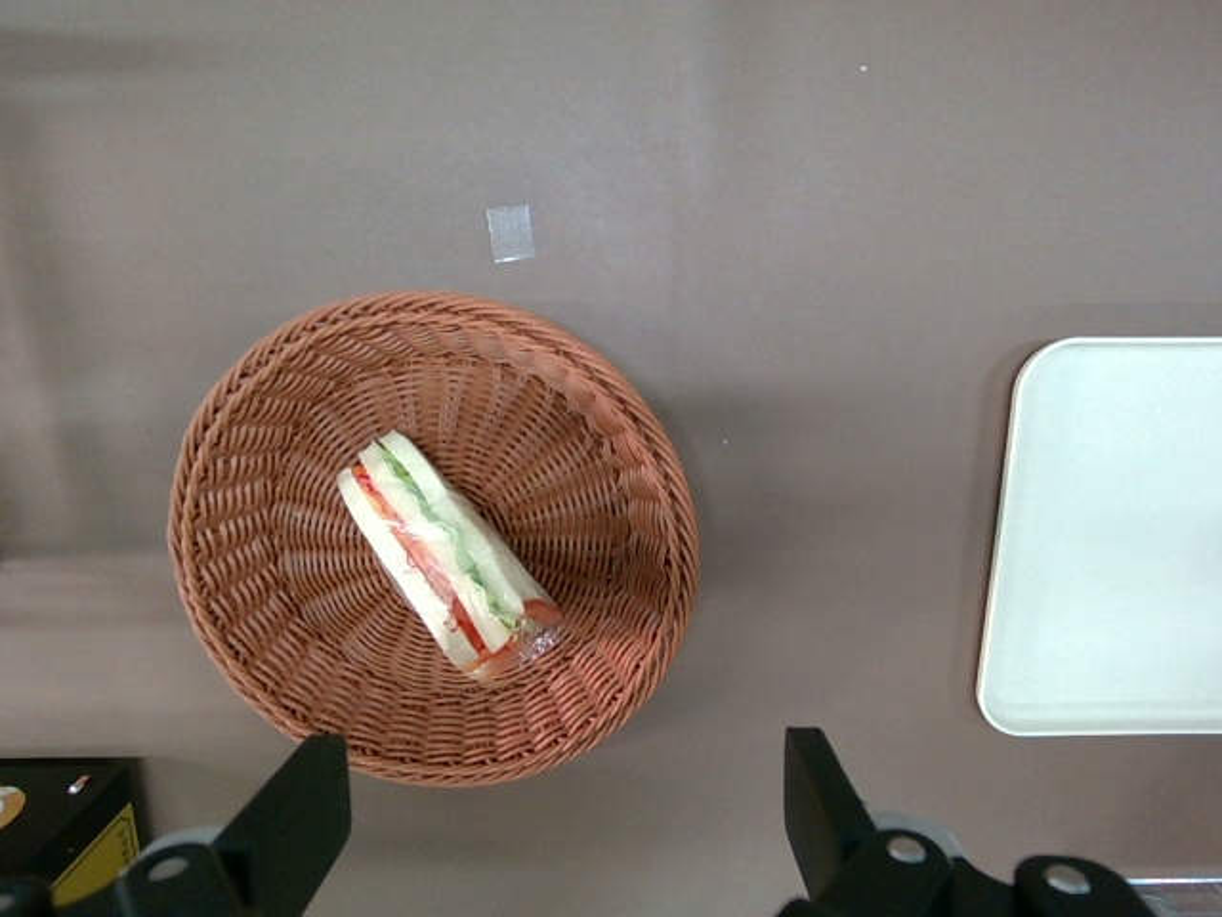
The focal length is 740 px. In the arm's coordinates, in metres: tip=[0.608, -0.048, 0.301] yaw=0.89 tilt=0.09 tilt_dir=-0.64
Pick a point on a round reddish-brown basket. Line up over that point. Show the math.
Round reddish-brown basket: at (270, 652)
Spot straight below the gripper: (591, 434)
Gap right in the image ≈ -0.198 m
Gap up in the image ≈ -0.127 m
Image right, in the arm's axes = (cos(yaw), sin(yaw)) = (cos(0.89), sin(0.89)) = (0.629, 0.777)
Image up, in the arm's axes = (-sin(yaw), cos(yaw)) = (-0.777, 0.629)
Move = gap right × image right + gap up × image up = -0.198 × (0.629, 0.777) + (-0.127) × (-0.777, 0.629) = (-0.026, -0.234) m
New position = tip + move = (0.608, -0.048) + (-0.026, -0.234) = (0.582, -0.282) m
Length of the move = √((-0.026)² + (-0.234)²) = 0.235 m
Lined up before moving (within 0.02 m)? 0.235 ≥ 0.02, so no
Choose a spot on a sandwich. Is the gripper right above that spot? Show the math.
Sandwich: at (443, 558)
Spot straight below the gripper: (591, 434)
Gap right in the image ≈ -0.074 m
Gap up in the image ≈ -0.046 m
Image right, in the arm's axes = (cos(yaw), sin(yaw)) = (cos(0.89), sin(0.89)) = (0.629, 0.777)
Image up, in the arm's axes = (-sin(yaw), cos(yaw)) = (-0.777, 0.629)
Move = gap right × image right + gap up × image up = -0.074 × (0.629, 0.777) + (-0.046) × (-0.777, 0.629) = (-0.011, -0.086) m
New position = tip + move = (0.608, -0.048) + (-0.011, -0.086) = (0.597, -0.134) m
Length of the move = √((-0.011)² + (-0.086)²) = 0.087 m
Lined up (within 0.02 m)? 0.087 ≥ 0.02, so no
